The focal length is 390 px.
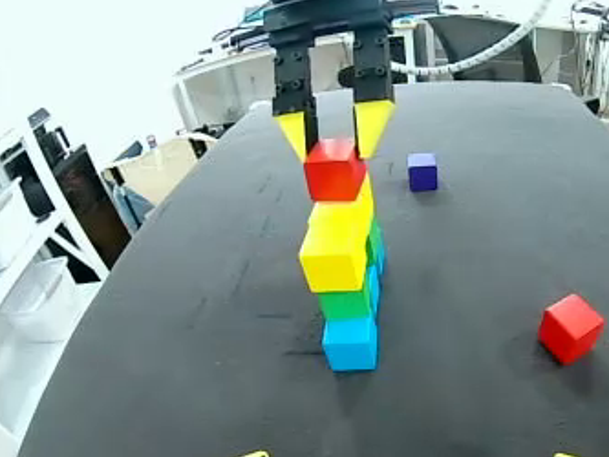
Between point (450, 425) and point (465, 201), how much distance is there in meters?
0.24

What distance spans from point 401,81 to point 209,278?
1.97 metres

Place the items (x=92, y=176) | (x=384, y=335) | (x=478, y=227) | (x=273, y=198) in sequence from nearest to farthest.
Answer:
(x=384, y=335)
(x=478, y=227)
(x=273, y=198)
(x=92, y=176)

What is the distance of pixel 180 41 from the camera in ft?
9.73

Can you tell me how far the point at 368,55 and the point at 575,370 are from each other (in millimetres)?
242

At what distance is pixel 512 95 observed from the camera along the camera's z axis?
24.48 inches

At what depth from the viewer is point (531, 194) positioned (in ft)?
1.17

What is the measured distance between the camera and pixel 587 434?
154mm

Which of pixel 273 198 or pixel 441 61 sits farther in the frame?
pixel 441 61

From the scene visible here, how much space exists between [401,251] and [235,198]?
25.4 cm

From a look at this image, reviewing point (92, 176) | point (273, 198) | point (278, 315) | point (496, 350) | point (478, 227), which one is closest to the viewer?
point (496, 350)

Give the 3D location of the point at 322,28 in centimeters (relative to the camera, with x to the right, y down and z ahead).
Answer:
(0.3, -13.4, 23.3)

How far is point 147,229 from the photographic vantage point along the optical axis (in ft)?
1.69

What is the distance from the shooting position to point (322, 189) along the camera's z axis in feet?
0.79

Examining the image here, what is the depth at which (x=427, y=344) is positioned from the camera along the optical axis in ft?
0.80

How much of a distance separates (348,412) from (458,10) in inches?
104.83

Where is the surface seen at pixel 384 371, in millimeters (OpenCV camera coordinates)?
(51, 94, 237)

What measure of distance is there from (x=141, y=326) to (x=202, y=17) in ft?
11.71

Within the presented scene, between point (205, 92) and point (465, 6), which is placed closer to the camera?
point (465, 6)

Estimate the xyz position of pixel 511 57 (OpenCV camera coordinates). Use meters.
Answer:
(0.679, -0.668, 1.165)

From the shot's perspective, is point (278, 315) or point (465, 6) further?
point (465, 6)

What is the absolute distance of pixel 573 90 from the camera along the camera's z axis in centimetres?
214.9

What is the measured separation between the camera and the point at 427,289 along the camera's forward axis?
11.26 inches
